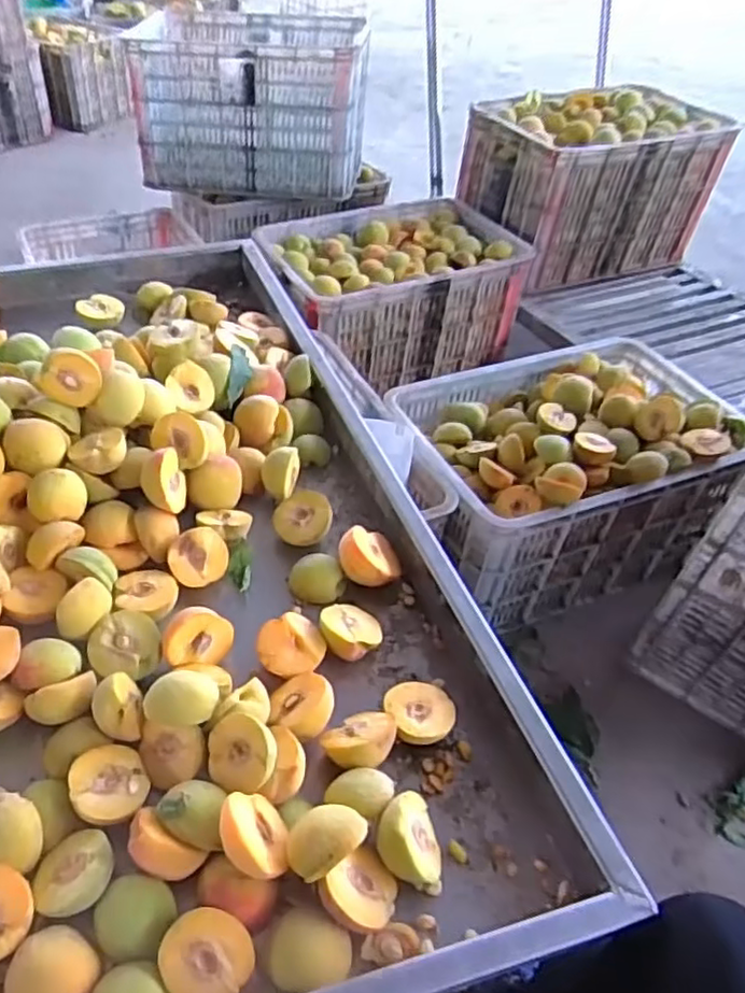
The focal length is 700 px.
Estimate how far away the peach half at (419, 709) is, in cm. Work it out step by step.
Endpoints: (382, 708), (456, 708)
True size ≈ 6.4 cm
Apparent size = 456 − 382 = 74 px
Depth = focal length × true size ÷ apparent size = 700 × 6.4 ÷ 74 = 60.5 cm
